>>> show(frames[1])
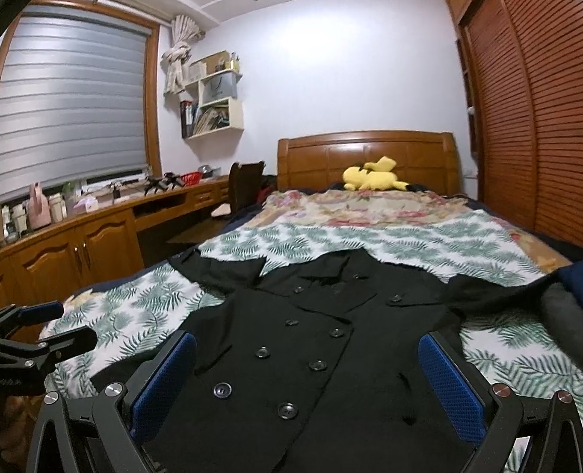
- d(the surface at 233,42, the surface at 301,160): 4.6 ft.
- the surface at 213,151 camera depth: 7.7 ft.
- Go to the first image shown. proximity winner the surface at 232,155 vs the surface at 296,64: The surface at 296,64.
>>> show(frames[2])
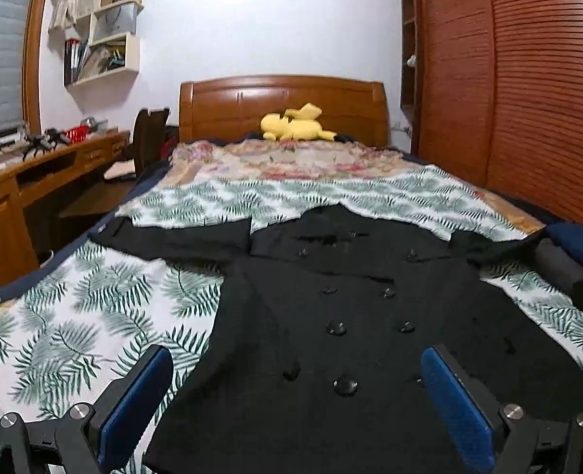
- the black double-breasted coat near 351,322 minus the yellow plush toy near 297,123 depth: -4.4 ft.
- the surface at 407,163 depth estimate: 4.3 ft.
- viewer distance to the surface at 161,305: 1.2 ft.
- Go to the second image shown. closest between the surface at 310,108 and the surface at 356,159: The surface at 356,159.
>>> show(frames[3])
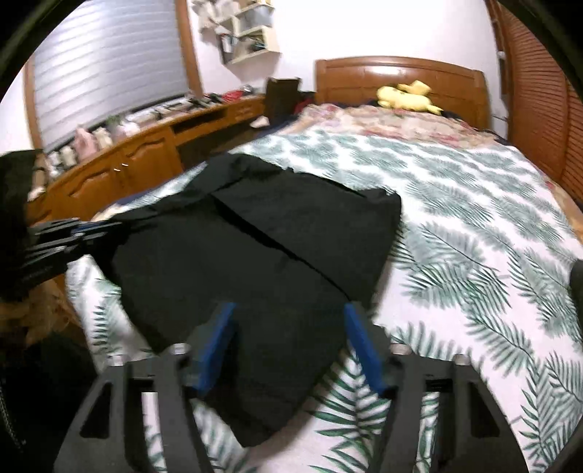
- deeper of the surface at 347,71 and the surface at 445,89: The surface at 347,71.
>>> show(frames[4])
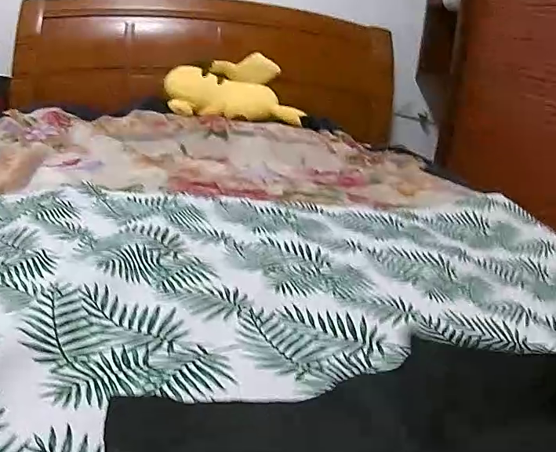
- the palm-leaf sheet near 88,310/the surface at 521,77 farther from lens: The surface at 521,77.
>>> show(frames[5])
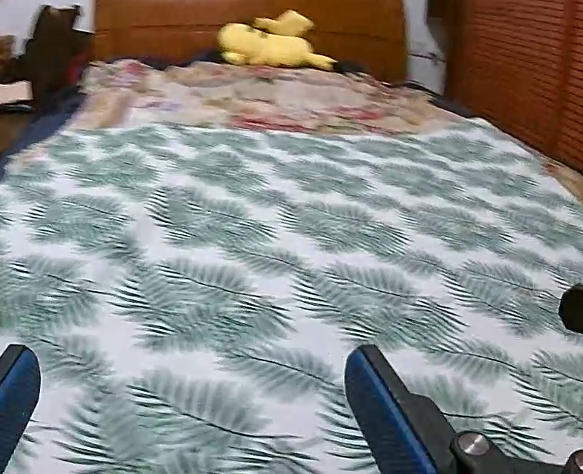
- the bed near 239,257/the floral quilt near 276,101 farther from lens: The floral quilt.
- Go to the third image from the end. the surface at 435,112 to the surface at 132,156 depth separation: 0.5 ft.
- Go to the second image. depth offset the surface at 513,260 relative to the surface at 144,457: 1.1 ft.
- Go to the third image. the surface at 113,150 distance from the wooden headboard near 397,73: 6.3 ft.
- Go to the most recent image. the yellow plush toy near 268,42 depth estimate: 5.3 ft.
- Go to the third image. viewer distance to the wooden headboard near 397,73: 3.9 ft.
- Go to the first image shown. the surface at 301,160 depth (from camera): 6.7 ft.
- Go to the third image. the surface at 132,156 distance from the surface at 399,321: 4.6 ft.
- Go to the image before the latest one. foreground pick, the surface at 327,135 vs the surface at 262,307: The surface at 262,307.
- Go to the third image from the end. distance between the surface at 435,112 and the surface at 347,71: 2.4 ft.
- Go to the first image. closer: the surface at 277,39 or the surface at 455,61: The surface at 455,61.
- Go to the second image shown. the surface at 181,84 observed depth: 5.6 ft.
